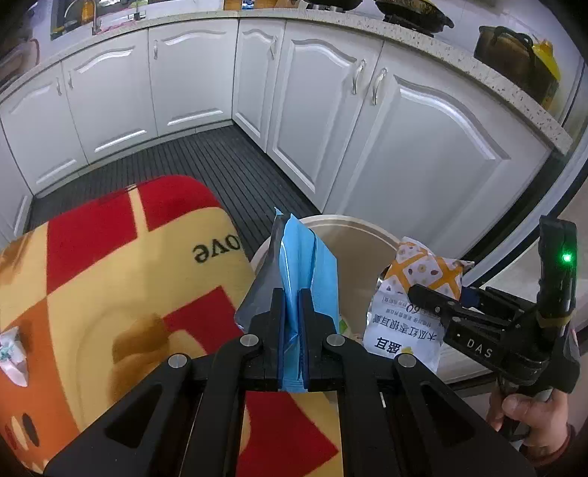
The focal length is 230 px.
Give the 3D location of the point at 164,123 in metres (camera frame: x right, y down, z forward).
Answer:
(-0.720, -0.649, 1.027)

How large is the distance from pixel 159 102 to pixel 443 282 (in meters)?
1.351

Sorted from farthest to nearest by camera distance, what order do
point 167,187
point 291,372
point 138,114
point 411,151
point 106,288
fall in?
1. point 138,114
2. point 411,151
3. point 167,187
4. point 106,288
5. point 291,372

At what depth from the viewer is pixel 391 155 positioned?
0.530 meters

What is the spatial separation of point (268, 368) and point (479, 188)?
51.3 cm

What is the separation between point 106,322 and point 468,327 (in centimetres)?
26.2

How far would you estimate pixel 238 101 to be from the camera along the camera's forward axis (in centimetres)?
111.7

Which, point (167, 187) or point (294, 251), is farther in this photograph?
point (167, 187)

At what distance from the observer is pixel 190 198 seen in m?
0.226

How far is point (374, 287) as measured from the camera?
0.391 meters

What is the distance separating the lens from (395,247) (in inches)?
13.01

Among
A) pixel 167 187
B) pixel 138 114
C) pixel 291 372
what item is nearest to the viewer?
pixel 291 372

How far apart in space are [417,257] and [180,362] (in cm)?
19.8

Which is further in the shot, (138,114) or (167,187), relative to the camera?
(138,114)

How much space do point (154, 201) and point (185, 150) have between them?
108.1 centimetres

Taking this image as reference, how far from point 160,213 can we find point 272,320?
0.595 feet

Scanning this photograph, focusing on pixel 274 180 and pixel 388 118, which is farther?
pixel 274 180

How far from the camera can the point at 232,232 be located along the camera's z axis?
0.216 m

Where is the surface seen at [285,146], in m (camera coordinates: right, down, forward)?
(-0.033, -0.389, 0.919)

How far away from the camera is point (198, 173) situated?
0.995 m

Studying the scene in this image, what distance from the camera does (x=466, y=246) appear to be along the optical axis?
16.95 inches

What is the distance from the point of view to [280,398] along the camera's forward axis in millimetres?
131

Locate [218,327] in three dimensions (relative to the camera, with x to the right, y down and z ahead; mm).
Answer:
(-55, 66, 154)
